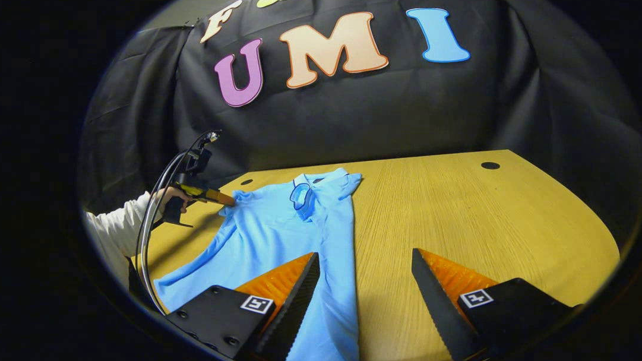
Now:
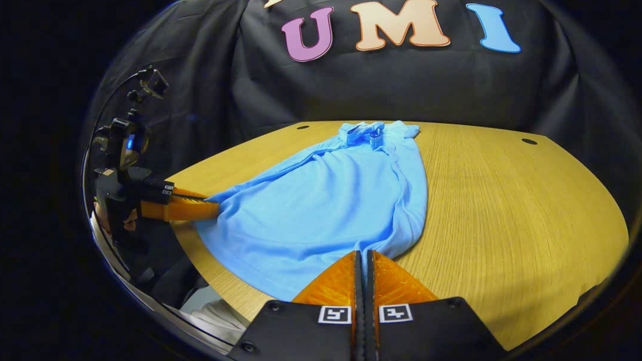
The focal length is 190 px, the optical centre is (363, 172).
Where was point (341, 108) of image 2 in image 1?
[283, 155]
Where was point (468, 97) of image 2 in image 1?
[417, 124]
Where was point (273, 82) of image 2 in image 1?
[213, 131]
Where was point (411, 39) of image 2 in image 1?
[345, 66]
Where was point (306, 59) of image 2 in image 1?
[240, 104]
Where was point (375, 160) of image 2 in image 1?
[302, 238]
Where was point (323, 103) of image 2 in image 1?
[263, 150]
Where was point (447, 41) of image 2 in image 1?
[385, 62]
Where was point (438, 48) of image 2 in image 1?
[376, 72]
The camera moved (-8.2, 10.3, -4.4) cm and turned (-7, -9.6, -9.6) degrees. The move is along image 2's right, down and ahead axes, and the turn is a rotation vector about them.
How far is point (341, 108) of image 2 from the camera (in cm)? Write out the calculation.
Match in image 1: (283, 155)
Lens distortion: too large to triangulate
Estimated depth: about 78.3 cm
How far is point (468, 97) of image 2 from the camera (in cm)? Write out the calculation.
Match in image 1: (417, 124)
Lens distortion: too large to triangulate
Estimated depth: about 56.8 cm
